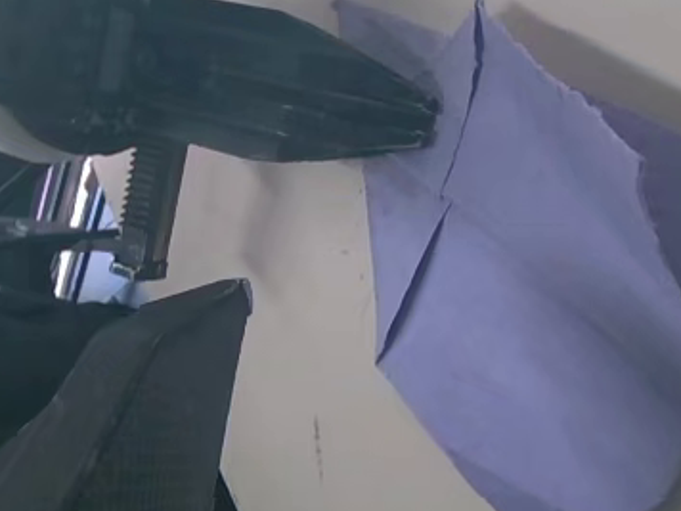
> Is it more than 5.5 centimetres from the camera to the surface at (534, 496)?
Yes.
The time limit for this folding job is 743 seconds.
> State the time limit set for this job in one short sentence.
The time limit is 743 seconds.
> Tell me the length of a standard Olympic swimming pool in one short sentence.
A standard Olympic swimming pool is 50 meters long.
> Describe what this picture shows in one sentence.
Two dark gripper jaws are open above a cream surface, with the upper one close to a folded purple sheet that has uneven edges.
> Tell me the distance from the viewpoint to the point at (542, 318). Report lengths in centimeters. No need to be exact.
13 centimetres.
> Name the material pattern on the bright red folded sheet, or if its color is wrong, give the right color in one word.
Purple
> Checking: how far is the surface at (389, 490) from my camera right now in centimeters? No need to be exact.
18 centimetres.
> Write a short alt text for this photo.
A dark gripper reaches over a pale surface toward a thin, creased sheet.
